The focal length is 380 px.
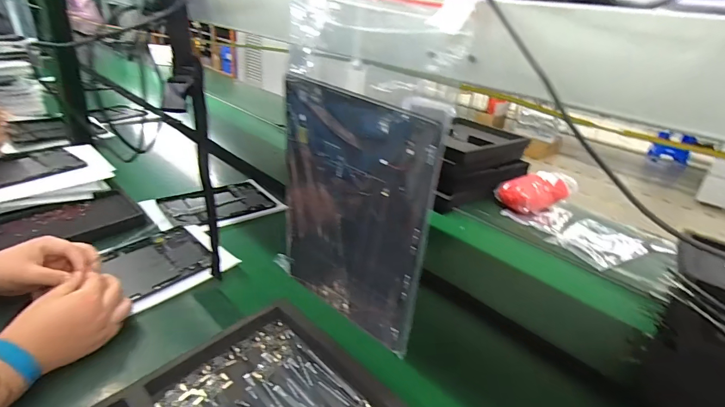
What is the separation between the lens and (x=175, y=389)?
457 millimetres

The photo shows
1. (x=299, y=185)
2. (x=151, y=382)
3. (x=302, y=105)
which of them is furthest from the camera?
(x=151, y=382)

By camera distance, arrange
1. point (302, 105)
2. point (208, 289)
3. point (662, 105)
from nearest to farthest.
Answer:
point (662, 105) < point (302, 105) < point (208, 289)

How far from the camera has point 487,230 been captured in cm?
93.8

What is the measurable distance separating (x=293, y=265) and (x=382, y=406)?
0.20m

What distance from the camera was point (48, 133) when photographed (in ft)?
3.47

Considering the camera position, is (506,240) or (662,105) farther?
(506,240)

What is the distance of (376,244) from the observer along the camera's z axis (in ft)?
1.08

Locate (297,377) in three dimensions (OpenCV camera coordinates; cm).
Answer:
(-8.4, 22.3, 48.8)

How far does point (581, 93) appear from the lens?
0.657 feet

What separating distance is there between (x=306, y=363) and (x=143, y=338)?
23.9cm

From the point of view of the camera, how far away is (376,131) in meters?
0.28

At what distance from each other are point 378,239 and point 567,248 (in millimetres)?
734

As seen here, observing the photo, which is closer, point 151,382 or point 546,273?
point 151,382

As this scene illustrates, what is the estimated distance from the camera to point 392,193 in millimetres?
300

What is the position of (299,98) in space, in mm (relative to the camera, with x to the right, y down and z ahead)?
(-54, -90, 325)

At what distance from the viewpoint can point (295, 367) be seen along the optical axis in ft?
1.64

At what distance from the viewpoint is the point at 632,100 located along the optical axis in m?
0.19

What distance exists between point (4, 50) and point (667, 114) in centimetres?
141.7

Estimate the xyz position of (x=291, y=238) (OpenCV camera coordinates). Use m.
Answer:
(-0.079, 0.039, 0.423)

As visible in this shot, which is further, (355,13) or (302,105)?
(302,105)

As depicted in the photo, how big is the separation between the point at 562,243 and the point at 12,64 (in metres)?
1.54

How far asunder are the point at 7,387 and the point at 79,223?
1.267 feet
